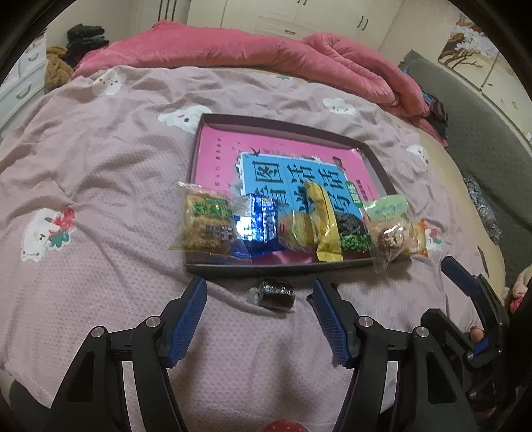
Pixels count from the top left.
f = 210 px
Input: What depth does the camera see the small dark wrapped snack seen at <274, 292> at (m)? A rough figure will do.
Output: 0.17 m
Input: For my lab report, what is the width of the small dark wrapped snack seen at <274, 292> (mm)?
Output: 36 mm
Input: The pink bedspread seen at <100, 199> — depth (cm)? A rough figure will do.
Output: 18 cm
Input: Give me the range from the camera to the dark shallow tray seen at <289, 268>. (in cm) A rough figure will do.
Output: 17 cm
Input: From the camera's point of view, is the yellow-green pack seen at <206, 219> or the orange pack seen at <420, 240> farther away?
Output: the orange pack
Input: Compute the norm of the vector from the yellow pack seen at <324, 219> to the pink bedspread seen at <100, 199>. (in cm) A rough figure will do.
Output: 26 cm
